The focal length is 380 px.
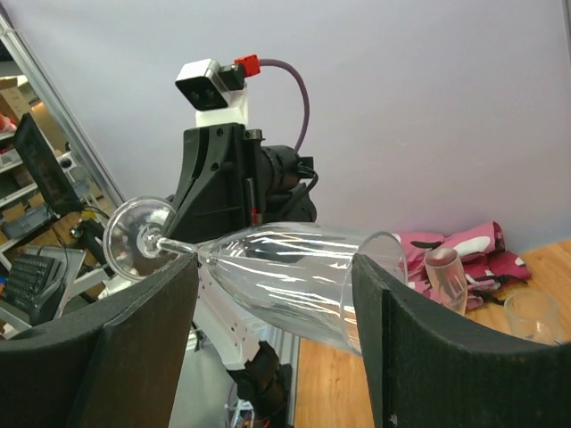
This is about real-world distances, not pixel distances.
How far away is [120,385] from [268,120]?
78.0 centimetres

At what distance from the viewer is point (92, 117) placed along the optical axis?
85.9cm

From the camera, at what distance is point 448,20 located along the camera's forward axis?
712 millimetres

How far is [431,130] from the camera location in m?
0.80

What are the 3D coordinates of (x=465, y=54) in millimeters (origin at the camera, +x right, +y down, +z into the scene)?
(349, -309, 733)

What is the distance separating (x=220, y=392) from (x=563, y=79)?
0.96 metres

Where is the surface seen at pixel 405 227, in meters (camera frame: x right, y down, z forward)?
(0.282, 0.033, 0.899)

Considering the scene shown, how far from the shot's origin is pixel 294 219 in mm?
437

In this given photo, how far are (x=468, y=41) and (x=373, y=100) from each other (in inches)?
8.07

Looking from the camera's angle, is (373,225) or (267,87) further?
(373,225)

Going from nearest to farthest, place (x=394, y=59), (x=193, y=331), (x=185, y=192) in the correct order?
(x=185, y=192) → (x=394, y=59) → (x=193, y=331)

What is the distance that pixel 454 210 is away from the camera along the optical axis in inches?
34.24

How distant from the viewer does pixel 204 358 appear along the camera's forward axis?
0.98 meters

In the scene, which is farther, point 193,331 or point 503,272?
point 193,331

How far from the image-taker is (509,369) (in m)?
0.05

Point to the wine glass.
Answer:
(289, 285)

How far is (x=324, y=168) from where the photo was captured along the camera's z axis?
2.813 ft

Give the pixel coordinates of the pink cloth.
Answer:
[461, 252]

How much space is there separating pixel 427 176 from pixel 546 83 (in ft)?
0.93
